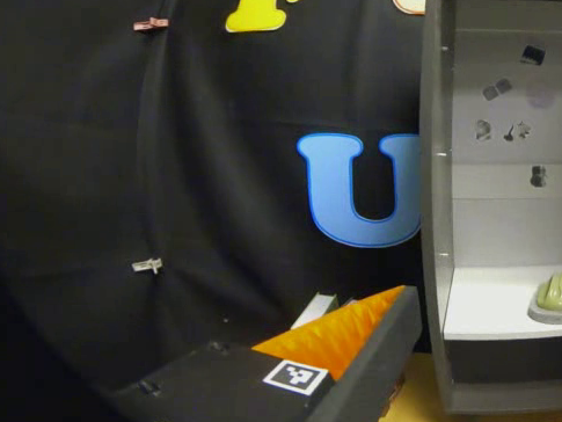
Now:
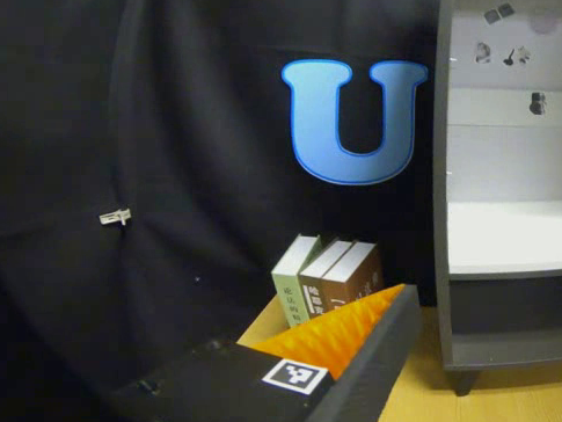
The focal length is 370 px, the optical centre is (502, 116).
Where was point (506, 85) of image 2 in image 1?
[507, 160]
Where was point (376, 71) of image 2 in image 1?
[385, 144]
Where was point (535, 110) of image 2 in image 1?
[536, 183]
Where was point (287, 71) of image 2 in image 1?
[303, 143]
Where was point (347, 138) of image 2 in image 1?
[361, 206]
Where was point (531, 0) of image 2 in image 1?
[528, 73]
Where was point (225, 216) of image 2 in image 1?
[250, 270]
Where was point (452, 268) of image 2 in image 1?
[443, 339]
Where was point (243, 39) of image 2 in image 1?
[259, 111]
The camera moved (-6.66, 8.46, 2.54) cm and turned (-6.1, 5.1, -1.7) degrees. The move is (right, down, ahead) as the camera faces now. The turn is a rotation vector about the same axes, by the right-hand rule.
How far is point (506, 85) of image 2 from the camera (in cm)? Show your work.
In image 1: (507, 160)
Lens distortion: too large to triangulate
Depth by eye ≈ 70.9 cm
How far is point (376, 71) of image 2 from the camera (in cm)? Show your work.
In image 1: (385, 144)
Lens distortion: too large to triangulate
Depth by eye ≈ 76.4 cm
